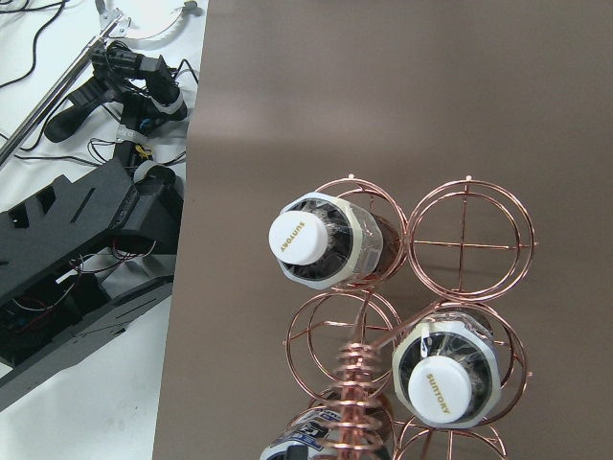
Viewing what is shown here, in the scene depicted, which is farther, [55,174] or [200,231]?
[55,174]

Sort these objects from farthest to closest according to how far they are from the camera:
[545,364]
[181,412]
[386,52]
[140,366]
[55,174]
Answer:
[55,174] > [140,366] > [181,412] > [386,52] > [545,364]

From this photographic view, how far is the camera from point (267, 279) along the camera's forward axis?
1.635ft

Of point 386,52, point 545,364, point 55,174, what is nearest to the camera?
point 545,364

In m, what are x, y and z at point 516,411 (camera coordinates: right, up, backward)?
(0.208, -0.178, -0.441)

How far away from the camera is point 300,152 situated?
0.496 meters

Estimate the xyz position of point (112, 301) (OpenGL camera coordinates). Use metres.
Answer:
(-0.211, -0.075, -0.484)

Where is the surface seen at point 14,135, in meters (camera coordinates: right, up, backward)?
(-0.433, 0.144, -0.658)

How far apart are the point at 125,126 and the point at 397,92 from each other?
37.0cm

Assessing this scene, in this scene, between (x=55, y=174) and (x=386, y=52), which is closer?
(x=386, y=52)

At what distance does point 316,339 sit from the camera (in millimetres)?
485

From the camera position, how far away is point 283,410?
0.489 m

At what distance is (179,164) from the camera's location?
2.066 feet

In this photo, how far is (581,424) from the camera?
0.429m

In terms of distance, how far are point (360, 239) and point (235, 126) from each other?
282mm

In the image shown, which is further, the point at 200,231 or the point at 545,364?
the point at 200,231

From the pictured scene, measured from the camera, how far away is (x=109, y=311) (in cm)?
48.7

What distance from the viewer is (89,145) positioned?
66.4 centimetres

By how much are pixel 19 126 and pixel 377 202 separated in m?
0.552

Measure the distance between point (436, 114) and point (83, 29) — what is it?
55.7 centimetres

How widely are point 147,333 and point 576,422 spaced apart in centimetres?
52.6

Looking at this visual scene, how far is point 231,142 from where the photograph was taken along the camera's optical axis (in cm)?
51.3

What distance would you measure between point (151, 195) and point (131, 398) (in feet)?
0.988
